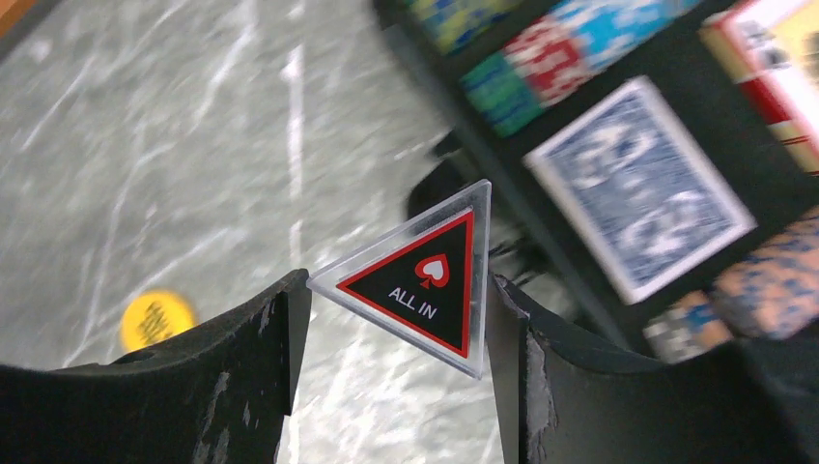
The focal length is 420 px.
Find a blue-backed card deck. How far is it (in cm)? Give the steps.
Pixel: (624, 169)
Edges: (584, 114), (693, 266)
Apparent span = √((693 - 584)² + (266 - 114)²) = 187 px
Physical span ≈ 9.0 cm
Depth = focal length × physical span / apparent span = 420 × 9.0 / 187 = 20.2 cm
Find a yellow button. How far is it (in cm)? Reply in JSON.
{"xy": [157, 318], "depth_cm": 27.7}
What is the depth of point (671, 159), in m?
0.20
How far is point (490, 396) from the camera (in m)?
0.27
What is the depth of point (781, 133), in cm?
20.1
